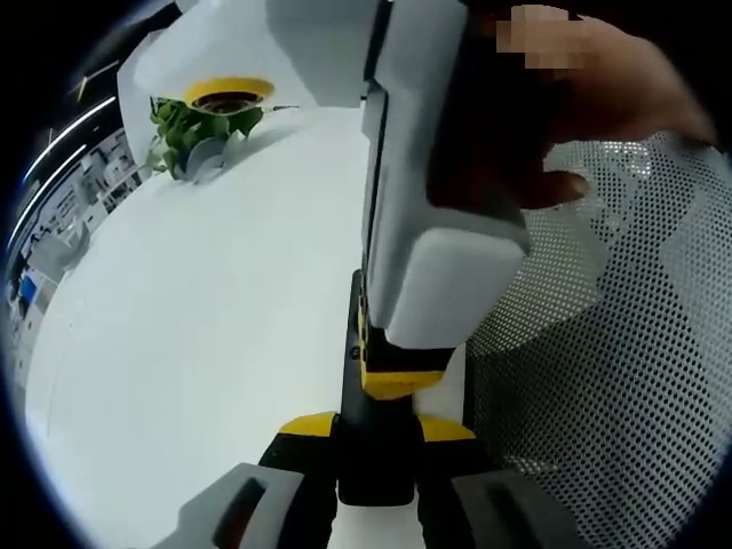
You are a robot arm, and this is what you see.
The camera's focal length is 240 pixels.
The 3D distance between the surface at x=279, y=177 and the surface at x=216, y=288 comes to 19.4 cm.
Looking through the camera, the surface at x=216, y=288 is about 17.9 cm away.
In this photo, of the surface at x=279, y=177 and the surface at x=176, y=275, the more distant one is the surface at x=279, y=177.
